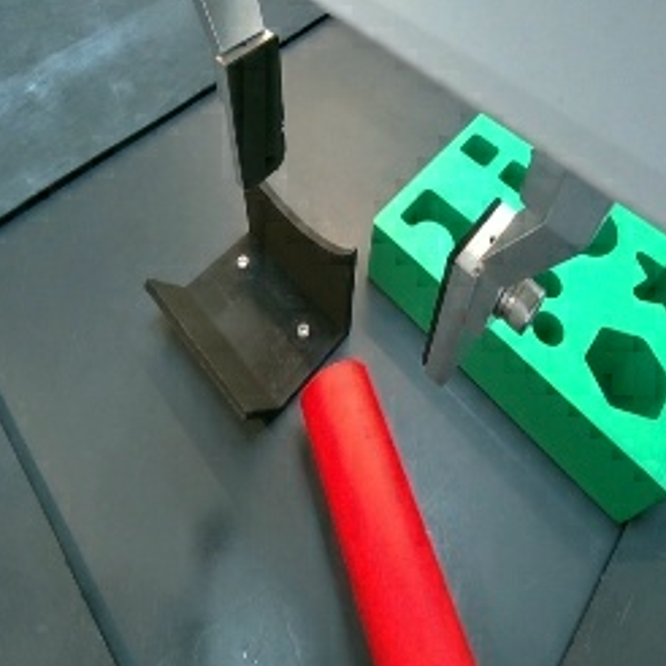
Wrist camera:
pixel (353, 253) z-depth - 29 cm
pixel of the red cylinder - (385, 526)
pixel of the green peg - not in this picture
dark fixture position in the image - (258, 323)
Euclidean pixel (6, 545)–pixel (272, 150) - 23 cm
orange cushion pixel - no orange cushion in view
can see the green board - true
